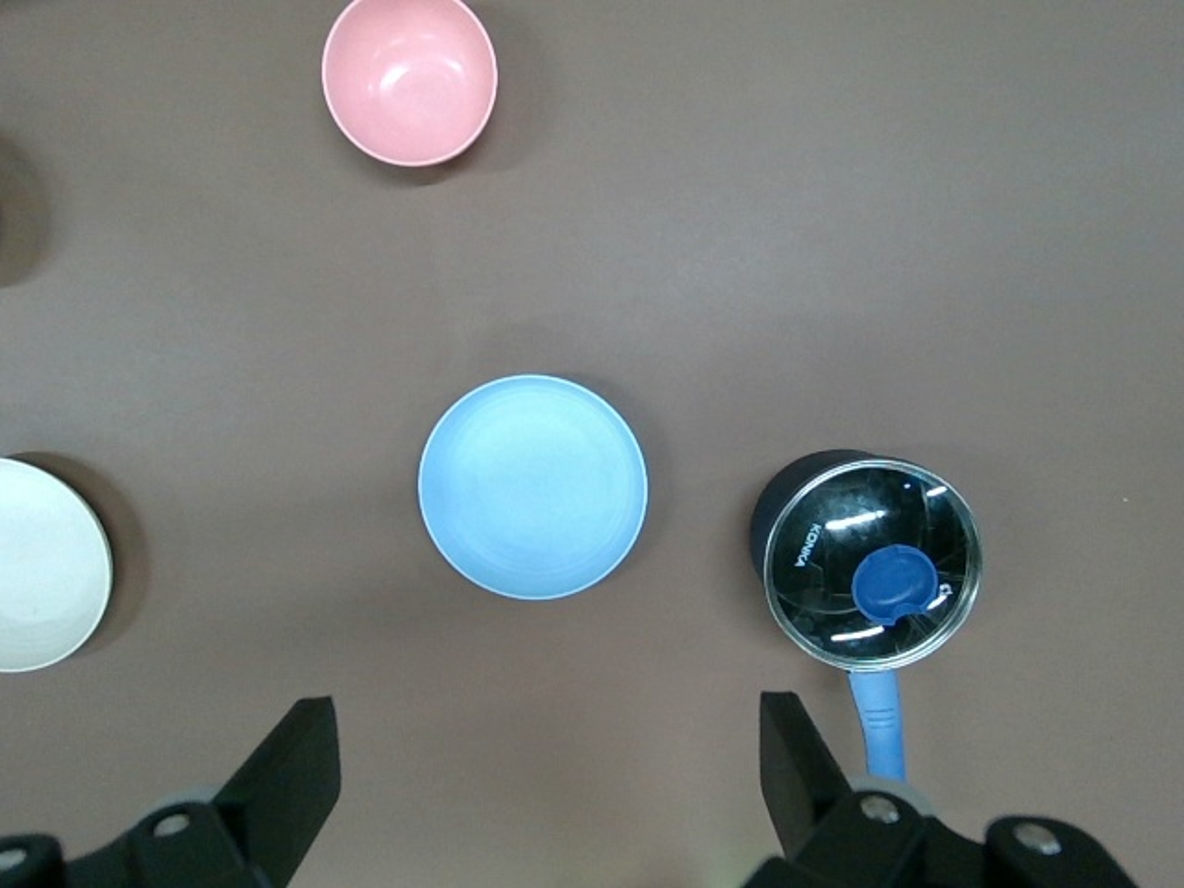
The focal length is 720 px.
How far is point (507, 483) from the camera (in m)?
0.640
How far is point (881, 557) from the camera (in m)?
0.521
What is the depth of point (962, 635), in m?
0.654
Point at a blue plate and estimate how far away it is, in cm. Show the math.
Position in the image: (533, 485)
Edge pixels: (417, 488), (648, 488)
Size in the image = 648 - 417 = 231 px
Actual size ≈ 20.1 cm
Depth = focal length · actual size / size in the image = 720 · 20.1 / 231 = 62.6 cm
